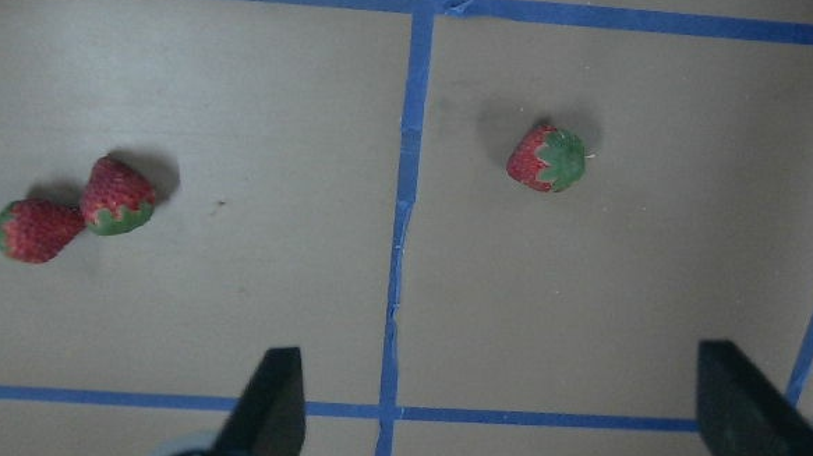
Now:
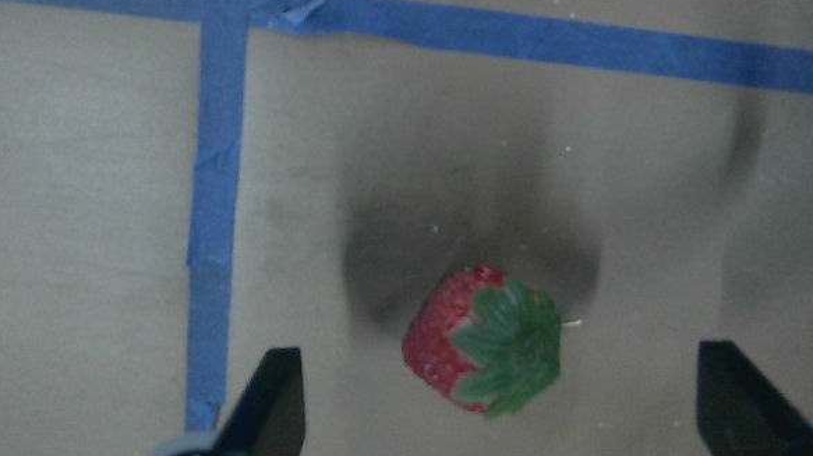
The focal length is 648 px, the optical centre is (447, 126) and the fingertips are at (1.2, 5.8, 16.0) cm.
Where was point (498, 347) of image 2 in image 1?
[556, 156]
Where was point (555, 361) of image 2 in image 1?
[583, 165]
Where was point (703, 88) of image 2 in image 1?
[654, 36]
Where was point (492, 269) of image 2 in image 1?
[551, 126]
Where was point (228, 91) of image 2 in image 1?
[423, 46]
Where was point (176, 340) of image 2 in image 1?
[392, 170]
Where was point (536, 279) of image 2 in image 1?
[572, 131]
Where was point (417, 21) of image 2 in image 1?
[515, 9]
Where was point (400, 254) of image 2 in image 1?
[504, 123]
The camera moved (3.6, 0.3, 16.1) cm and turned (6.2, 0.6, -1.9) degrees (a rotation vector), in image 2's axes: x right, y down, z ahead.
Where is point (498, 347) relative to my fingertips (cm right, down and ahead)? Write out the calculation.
In image 1: (556, 156)
Lens distortion: small
With the camera's turn undone = (556, 156) rotated by (-6.2, -0.6, 1.9) degrees = (548, 230)
Disparity in y = 230 - 347 = -117 px
Pixels from centre = 230 - 126 = 104 px
Depth = (focal length · move down - pixels from centre · move ahead) / disparity = (648 · 0.3 - 104 · 16.1) / (-117) = (194.4 - 1674.4) / (-117) = -1480 / (-117) = 12.6 cm
Right of the camera = (x - centre x) · depth / focal length = (498 - 447) · 12.6 / 648 = 1.0 cm
Down from the camera = (y - centre y) · depth / focal length = (347 - 126) · 12.6 / 648 = 4.3 cm
Offset = (right, down, depth) - fingertips = (1.0, 4.3, 12.6) - (1.2, 5.8, 16.0) = (-0.2, -1.5, -3.4) cm
Between the fingers? no
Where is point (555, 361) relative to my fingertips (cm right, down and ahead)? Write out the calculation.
In image 1: (583, 165)
Lens distortion: small
With the camera's turn undone = (583, 165) rotated by (-6.2, -0.6, 1.9) degrees = (575, 240)
Disparity in y = 240 - 361 = -121 px
Pixels from centre = 240 - 126 = 114 px
Depth = (focal length · move down - pixels from centre · move ahead) / disparity = (648 · 0.3 - 114 · 16.1) / (-121) = (194.4 - 1835.4) / (-121) = -1641 / (-121) = 13.6 cm
Right of the camera = (x - centre x) · depth / focal length = (555 - 447) · 13.6 / 648 = 2.3 cm
Down from the camera = (y - centre y) · depth / focal length = (361 - 126) · 13.6 / 648 = 4.9 cm
Offset = (right, down, depth) - fingertips = (2.3, 4.9, 13.6) - (1.2, 5.8, 16.0) = (1.1, -0.9, -2.4) cm
Between the fingers? maybe
